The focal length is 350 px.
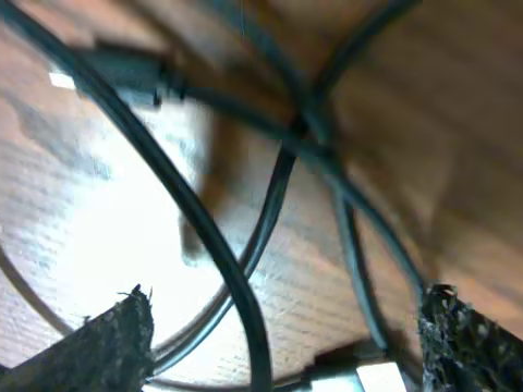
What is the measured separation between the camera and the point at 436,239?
10.4 cm

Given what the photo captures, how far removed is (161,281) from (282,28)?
0.084m

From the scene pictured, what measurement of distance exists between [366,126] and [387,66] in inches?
0.60

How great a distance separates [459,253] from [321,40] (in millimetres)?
75

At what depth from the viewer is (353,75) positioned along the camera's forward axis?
0.287 feet

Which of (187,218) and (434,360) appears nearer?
(434,360)

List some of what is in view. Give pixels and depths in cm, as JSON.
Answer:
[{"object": "small connector plug", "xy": [129, 72], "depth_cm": 9.0}]

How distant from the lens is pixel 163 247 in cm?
11.2

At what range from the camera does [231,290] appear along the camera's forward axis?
0.112 m

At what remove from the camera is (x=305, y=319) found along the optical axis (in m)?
0.120

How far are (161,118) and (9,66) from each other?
40 mm

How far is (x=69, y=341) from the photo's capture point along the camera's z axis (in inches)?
2.84

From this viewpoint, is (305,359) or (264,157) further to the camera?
(305,359)

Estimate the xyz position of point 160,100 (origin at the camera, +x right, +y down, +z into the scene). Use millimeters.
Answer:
(-26, -25, 94)

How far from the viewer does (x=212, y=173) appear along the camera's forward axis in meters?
0.101

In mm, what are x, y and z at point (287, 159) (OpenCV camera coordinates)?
(7, -10, 98)

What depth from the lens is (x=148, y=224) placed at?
109 millimetres

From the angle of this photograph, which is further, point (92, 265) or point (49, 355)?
point (92, 265)
